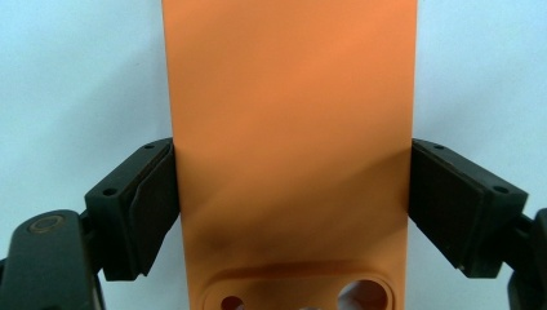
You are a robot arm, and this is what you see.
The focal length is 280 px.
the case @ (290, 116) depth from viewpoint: 8 cm
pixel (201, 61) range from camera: 8 cm
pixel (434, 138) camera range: 10 cm
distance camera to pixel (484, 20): 9 cm
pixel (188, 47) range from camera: 8 cm
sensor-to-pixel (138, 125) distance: 10 cm
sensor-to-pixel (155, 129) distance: 10 cm
